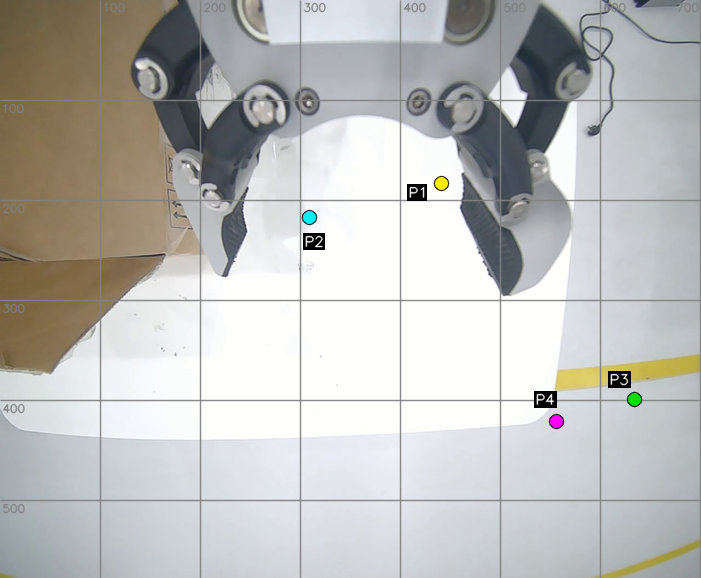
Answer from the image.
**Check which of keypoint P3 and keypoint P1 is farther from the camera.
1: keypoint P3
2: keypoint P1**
1

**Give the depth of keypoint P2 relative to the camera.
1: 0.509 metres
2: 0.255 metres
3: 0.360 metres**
3

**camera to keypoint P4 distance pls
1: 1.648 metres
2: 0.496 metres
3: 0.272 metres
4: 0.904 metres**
2

